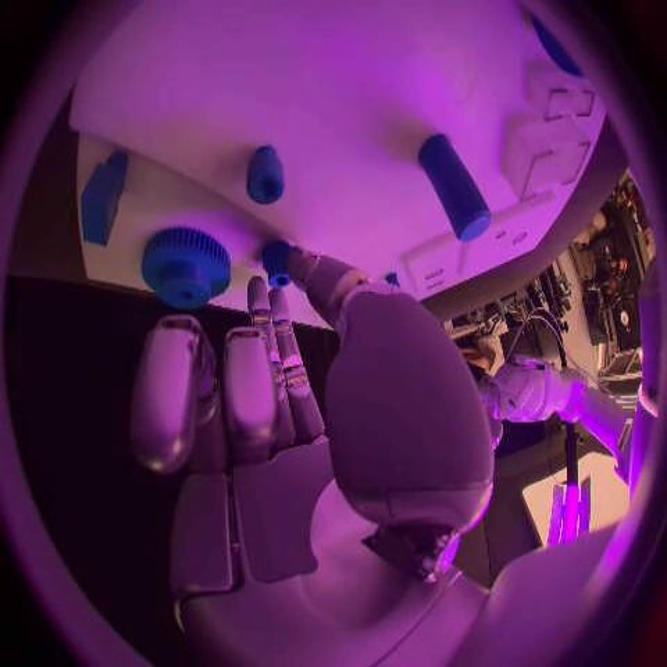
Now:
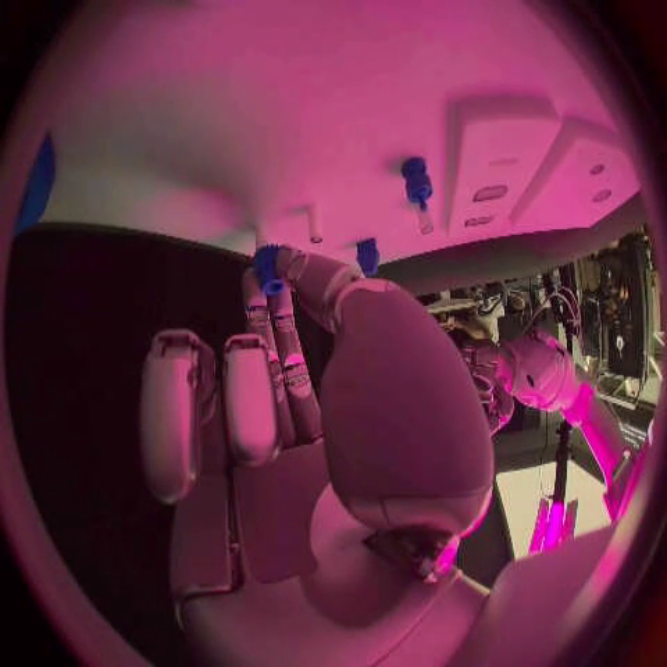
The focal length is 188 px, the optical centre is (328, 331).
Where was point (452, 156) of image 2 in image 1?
[408, 268]
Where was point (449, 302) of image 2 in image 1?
[452, 331]
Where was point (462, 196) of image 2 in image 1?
[419, 279]
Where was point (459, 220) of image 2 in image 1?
[423, 287]
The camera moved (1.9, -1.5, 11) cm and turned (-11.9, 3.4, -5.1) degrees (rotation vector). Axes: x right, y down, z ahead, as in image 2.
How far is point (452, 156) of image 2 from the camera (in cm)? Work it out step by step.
In image 1: (408, 268)
Lens distortion: too large to triangulate
Depth ≈ 6.5 cm
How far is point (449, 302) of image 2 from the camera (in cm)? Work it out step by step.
In image 1: (452, 331)
Lens distortion: too large to triangulate
Depth ≈ 123.8 cm
